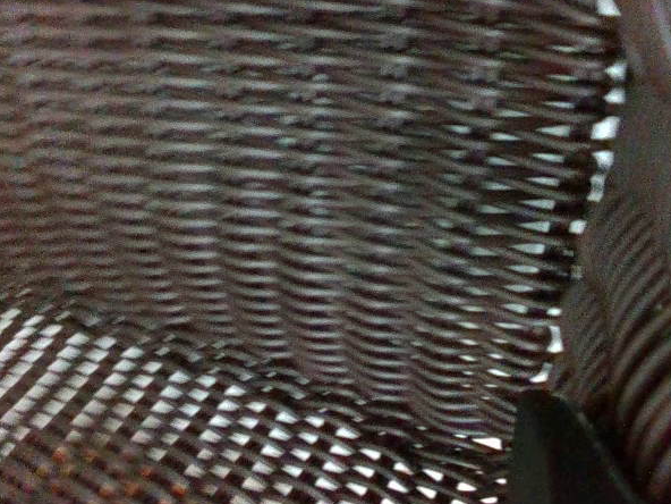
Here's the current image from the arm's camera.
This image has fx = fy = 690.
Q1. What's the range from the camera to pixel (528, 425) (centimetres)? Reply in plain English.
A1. The camera sees pixel (528, 425) at a depth of 11.4 cm.

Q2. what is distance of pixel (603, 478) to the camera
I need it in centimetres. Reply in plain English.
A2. Pixel (603, 478) is at a depth of 9.6 cm.

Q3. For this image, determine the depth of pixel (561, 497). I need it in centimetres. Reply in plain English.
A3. Measured from the camera, pixel (561, 497) is 9.2 cm away.

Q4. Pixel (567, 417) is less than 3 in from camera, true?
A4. no

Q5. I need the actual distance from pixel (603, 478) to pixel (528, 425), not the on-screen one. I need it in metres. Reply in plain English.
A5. Taking depth into account, pixel (603, 478) and pixel (528, 425) are 0.019 m apart.

